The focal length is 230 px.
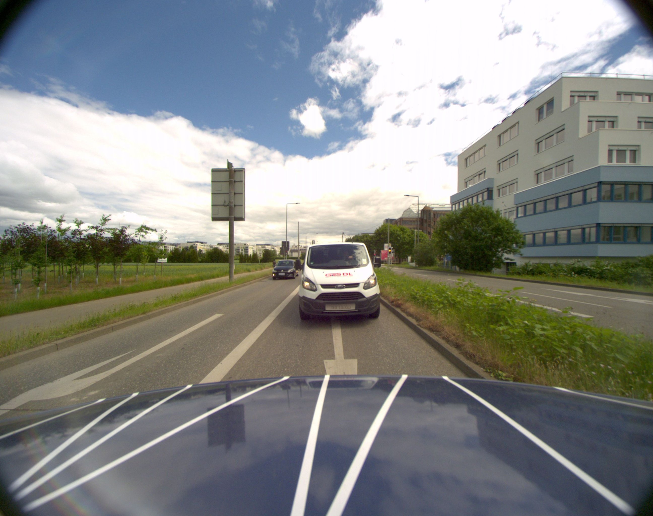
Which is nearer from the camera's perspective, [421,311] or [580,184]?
[421,311]

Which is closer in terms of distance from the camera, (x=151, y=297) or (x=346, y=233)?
(x=151, y=297)

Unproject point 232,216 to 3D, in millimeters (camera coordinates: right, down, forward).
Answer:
(-6153, -2809, 14759)

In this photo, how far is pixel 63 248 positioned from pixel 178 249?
60513mm

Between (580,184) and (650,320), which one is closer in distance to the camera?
(650,320)

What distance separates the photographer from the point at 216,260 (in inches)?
2843

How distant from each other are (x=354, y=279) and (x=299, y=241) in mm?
55859

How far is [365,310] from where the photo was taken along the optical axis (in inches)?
191

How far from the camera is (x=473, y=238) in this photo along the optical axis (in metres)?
18.5

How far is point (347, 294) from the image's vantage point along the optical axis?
5003 millimetres

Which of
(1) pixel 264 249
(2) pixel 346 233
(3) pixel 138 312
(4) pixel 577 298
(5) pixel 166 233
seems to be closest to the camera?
(3) pixel 138 312

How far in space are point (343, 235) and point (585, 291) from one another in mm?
35157

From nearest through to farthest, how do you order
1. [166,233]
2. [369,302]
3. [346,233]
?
[369,302] → [166,233] → [346,233]

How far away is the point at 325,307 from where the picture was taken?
16.8ft

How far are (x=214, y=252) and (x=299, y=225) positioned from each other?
31.1m

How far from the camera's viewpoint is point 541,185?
87.4 feet

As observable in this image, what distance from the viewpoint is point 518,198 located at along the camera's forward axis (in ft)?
94.0

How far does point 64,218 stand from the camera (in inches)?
851

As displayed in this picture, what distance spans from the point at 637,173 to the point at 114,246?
45.0 m

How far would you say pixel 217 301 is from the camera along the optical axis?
929 centimetres

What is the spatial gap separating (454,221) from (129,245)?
89.5ft

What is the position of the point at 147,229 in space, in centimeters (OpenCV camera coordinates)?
(-1741, -303, 2212)

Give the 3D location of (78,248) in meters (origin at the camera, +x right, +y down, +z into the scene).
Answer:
(-19.97, -0.95, 18.38)
